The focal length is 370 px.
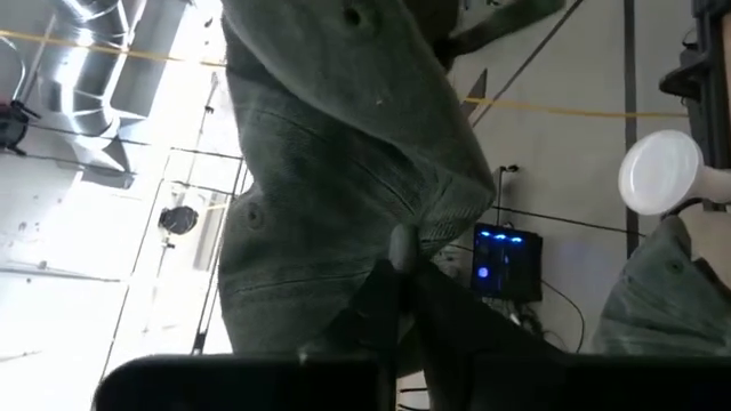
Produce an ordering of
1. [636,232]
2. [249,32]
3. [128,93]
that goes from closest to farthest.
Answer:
[249,32], [636,232], [128,93]

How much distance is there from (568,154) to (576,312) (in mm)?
986

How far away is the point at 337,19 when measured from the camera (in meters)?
0.098

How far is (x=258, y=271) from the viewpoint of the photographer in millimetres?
123

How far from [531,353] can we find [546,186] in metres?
2.769

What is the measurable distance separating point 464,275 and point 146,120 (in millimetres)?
2463

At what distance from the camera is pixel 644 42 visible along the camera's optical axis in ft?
6.134

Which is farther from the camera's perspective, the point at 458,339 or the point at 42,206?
the point at 42,206

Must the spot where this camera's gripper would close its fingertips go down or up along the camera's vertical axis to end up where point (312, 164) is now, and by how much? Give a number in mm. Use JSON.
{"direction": "up", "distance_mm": 33}

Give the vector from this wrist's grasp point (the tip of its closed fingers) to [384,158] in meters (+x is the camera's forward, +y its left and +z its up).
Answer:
(0.001, 0.005, 0.034)

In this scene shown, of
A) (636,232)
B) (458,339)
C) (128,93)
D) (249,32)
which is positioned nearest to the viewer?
(458,339)

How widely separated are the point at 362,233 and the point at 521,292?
2538 mm

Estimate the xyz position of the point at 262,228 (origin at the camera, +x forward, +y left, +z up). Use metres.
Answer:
(0.120, 0.035, -0.006)

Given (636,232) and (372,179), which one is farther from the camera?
(636,232)

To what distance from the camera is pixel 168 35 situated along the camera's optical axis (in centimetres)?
278.8

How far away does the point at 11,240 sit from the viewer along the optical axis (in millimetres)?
2159

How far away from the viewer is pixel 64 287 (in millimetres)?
2591

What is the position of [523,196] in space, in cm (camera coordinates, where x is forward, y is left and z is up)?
(282.1, -118.7, 9.4)

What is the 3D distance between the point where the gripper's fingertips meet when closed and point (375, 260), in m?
0.012

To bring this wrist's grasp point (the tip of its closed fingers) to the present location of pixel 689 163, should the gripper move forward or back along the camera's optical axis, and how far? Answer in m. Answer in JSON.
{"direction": "forward", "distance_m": 0.262}

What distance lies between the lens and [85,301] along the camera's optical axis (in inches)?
110.09

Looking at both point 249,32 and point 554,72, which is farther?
point 554,72

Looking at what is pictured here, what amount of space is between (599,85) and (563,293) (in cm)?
125.0

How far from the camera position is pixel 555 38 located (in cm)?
276.6

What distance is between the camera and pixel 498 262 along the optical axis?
2.460 meters

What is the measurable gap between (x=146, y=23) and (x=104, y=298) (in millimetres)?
2163

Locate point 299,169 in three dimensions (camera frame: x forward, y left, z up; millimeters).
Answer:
(116, 21, 12)
